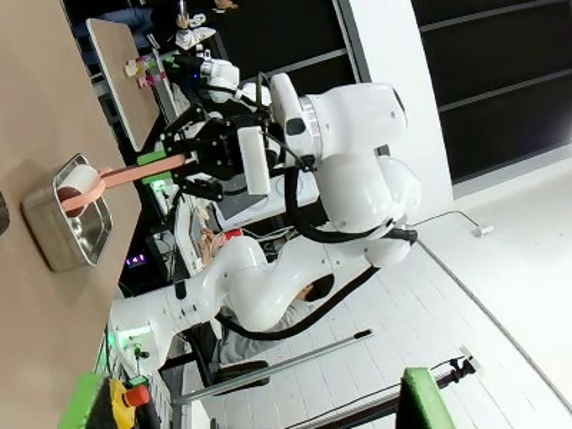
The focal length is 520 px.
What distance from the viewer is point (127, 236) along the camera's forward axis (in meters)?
1.020

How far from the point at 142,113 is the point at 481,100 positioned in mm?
4159

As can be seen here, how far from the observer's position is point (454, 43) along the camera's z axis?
5.091 m

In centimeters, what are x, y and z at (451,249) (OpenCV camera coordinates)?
(154.2, 31.6, 468.3)

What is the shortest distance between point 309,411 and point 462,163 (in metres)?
3.401

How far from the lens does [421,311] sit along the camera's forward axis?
157.69 inches

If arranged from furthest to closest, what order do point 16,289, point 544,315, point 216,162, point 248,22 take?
point 248,22 → point 544,315 → point 216,162 → point 16,289

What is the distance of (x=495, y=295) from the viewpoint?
3.840 meters

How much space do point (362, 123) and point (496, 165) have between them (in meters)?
5.513

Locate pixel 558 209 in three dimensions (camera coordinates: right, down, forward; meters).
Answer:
(2.657, -0.070, 4.602)

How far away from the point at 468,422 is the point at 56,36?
2.912 meters

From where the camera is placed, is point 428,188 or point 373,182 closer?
point 373,182

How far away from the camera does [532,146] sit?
5660 millimetres

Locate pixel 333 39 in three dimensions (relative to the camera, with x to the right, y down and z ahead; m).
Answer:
(0.500, -1.775, 5.070)

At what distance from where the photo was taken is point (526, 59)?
17.360 feet

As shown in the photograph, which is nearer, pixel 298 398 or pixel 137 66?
pixel 137 66

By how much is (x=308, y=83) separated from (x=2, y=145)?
4.803 m

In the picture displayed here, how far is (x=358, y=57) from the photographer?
5.012 meters

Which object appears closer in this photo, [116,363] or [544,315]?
[116,363]

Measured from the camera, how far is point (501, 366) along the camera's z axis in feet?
10.247

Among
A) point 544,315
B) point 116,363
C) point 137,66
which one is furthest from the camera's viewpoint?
point 544,315

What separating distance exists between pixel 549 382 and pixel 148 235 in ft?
8.219

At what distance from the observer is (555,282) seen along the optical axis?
368.6 cm
